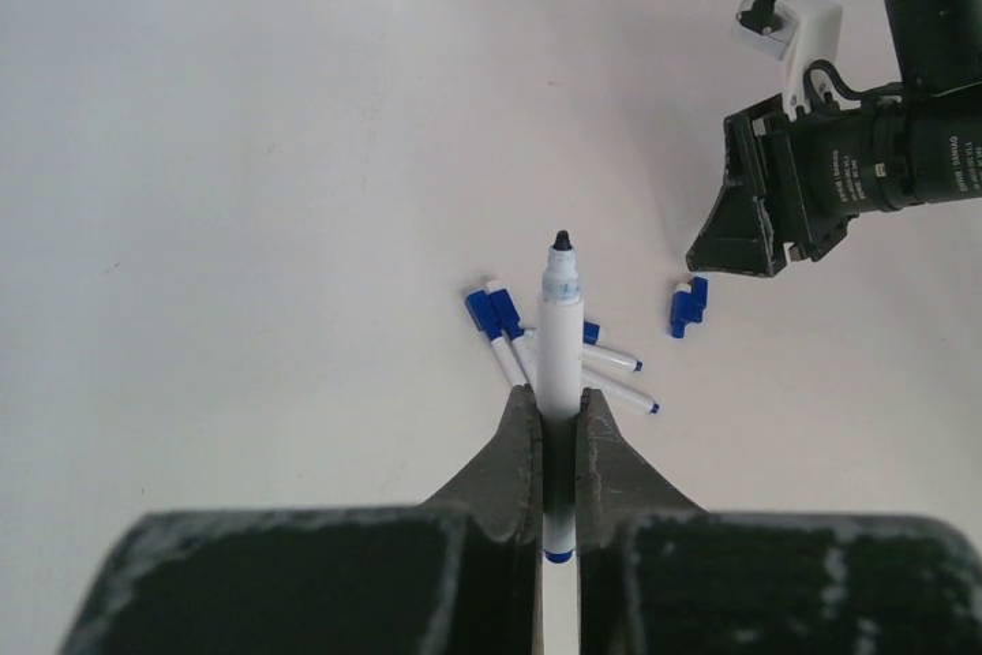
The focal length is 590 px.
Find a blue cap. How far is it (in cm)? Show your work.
Position in the image: (480, 307)
Opposite edges: (473, 293), (495, 337)
Size in pixels = sqrt((495 - 473)**2 + (337 - 293)**2) = 49 px
True size ~ 3.2 cm
Depth = focal length * true size / size in pixels = 590 * 3.2 / 49 = 38.5 cm
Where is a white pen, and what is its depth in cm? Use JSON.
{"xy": [561, 299], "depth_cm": 10.7}
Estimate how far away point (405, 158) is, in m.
0.409
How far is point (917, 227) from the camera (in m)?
0.550
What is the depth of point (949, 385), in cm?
49.0
